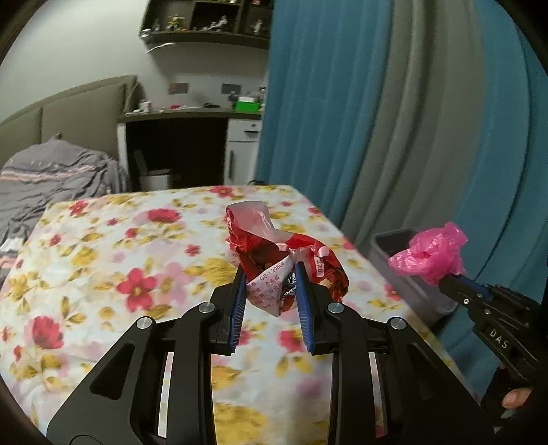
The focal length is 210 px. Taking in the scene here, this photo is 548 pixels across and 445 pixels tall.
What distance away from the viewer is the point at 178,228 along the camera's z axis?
1.287ft

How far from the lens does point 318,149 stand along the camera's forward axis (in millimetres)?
759

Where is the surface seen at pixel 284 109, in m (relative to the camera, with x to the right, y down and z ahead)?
(0.063, -0.564, 0.974)

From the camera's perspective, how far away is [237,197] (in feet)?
1.777

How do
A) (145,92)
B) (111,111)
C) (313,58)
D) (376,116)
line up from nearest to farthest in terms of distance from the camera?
(376,116) → (313,58) → (111,111) → (145,92)

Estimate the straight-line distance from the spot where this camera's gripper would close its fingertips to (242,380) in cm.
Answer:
15.6

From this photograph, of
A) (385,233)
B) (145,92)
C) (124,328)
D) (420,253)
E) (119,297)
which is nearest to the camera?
(420,253)

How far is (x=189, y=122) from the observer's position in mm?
1235

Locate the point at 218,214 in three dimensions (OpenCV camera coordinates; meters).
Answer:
(-0.119, -0.007, 0.457)

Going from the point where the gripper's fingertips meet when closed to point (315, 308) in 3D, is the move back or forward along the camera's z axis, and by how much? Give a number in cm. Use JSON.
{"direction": "back", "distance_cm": 5.4}

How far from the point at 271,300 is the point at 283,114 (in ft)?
3.450

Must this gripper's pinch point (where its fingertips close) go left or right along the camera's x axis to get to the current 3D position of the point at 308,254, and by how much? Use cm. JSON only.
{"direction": "right", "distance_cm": 2.3}

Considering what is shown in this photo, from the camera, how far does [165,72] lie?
122.4cm

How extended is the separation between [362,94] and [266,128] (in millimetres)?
769

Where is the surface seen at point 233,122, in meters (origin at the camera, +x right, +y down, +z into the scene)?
(-0.241, -0.600, 1.197)

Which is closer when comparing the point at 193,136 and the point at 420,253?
the point at 420,253

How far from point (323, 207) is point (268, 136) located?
0.665 meters

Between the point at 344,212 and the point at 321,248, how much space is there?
0.560 m

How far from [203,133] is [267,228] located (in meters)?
1.371

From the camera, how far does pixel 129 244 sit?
1.063 ft

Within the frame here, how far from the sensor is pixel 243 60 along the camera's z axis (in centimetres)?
141.2

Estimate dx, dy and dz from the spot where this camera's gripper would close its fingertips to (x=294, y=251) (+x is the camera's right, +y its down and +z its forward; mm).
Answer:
(14, -14, -4)

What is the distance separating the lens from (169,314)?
232 millimetres

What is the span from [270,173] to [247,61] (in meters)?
1.141

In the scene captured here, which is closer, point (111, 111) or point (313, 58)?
point (313, 58)

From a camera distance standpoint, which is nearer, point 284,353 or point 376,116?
point 284,353

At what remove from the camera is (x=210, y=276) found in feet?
1.003
